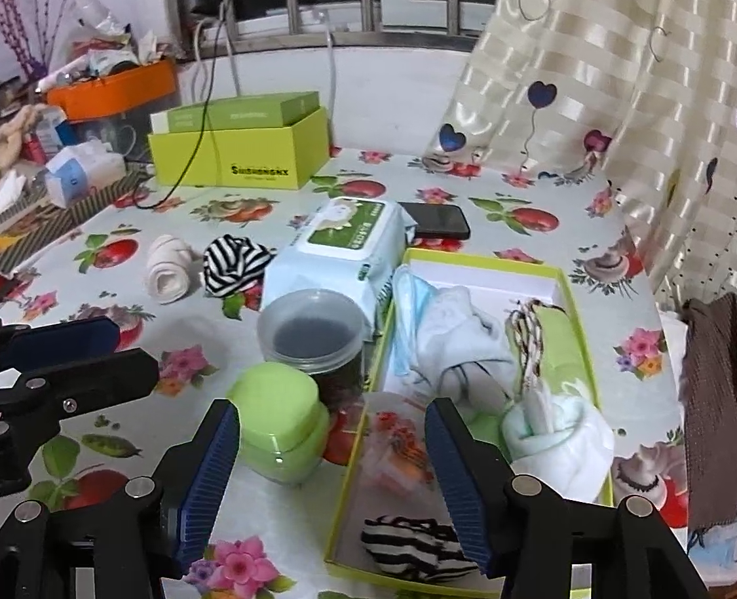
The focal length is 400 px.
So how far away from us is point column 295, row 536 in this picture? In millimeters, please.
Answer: about 201 millimeters
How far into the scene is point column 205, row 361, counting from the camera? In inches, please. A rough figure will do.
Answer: about 12 inches
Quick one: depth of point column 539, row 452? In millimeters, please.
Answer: about 189 millimeters
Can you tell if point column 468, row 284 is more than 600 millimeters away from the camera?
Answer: no
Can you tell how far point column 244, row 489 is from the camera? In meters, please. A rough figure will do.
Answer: about 0.22 meters
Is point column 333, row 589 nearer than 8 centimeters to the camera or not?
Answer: no
